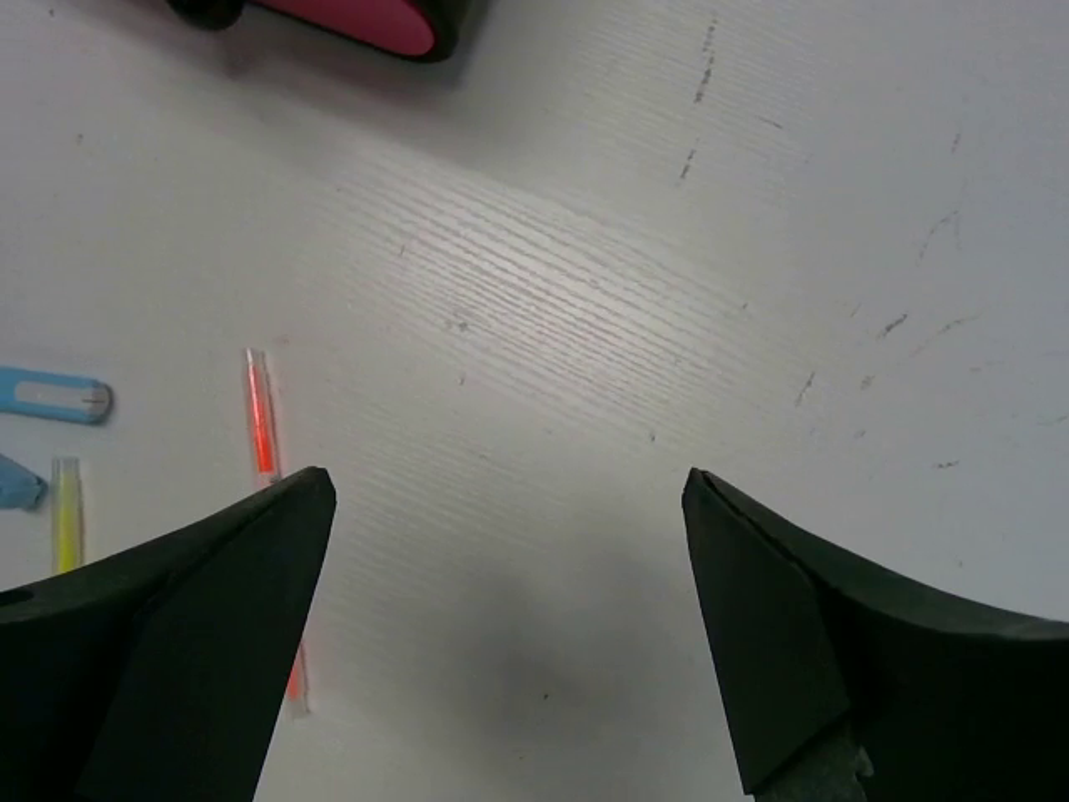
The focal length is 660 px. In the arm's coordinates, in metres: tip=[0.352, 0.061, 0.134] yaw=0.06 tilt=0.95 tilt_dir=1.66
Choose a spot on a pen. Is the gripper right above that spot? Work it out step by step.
Pen: at (258, 380)
Spot straight below the gripper: (532, 468)
Gap right in the picture ≈ -0.116 m
Gap up in the picture ≈ 0.036 m
Picture right, in the arm's axes = (cos(yaw), sin(yaw)) = (cos(0.06), sin(0.06)) = (0.998, 0.060)
Picture up, in the arm's axes = (-sin(yaw), cos(yaw)) = (-0.060, 0.998)
Move = gap right × picture right + gap up × picture up = -0.116 × (0.998, 0.060) + 0.036 × (-0.060, 0.998) = (-0.118, 0.029) m
Target = tip + move = (0.352, 0.061) + (-0.118, 0.029) = (0.234, 0.090) m
Distance to move = √((-0.118)² + 0.029²) = 0.122 m
Lined up (within 0.02 m)? 0.122 ≥ 0.02, so no
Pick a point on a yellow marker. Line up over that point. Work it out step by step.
Yellow marker: at (69, 555)
Spot straight below the gripper: (532, 468)
Gap right in the picture ≈ -0.199 m
Gap up in the picture ≈ -0.039 m
Picture right, in the arm's axes = (cos(yaw), sin(yaw)) = (cos(0.06), sin(0.06)) = (0.998, 0.060)
Picture up, in the arm's axes = (-sin(yaw), cos(yaw)) = (-0.060, 0.998)
Move = gap right × picture right + gap up × picture up = -0.199 × (0.998, 0.060) + (-0.039) × (-0.060, 0.998) = (-0.196, -0.051) m
Target = tip + move = (0.352, 0.061) + (-0.196, -0.051) = (0.156, 0.010) m
Distance to move = √((-0.196)² + (-0.051)²) = 0.203 m
Lined up already (within 0.02 m)? 0.203 ≥ 0.02, so no
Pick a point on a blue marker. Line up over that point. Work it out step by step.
Blue marker: at (75, 400)
Spot straight below the gripper: (532, 468)
Gap right in the picture ≈ -0.189 m
Gap up in the picture ≈ 0.026 m
Picture right, in the arm's axes = (cos(yaw), sin(yaw)) = (cos(0.06), sin(0.06)) = (0.998, 0.060)
Picture up, in the arm's axes = (-sin(yaw), cos(yaw)) = (-0.060, 0.998)
Move = gap right × picture right + gap up × picture up = -0.189 × (0.998, 0.060) + 0.026 × (-0.060, 0.998) = (-0.190, 0.015) m
Target = tip + move = (0.352, 0.061) + (-0.190, 0.015) = (0.162, 0.076) m
Distance to move = √((-0.190)² + 0.015²) = 0.191 m
Lined up already (within 0.02 m)? 0.191 ≥ 0.02, so no
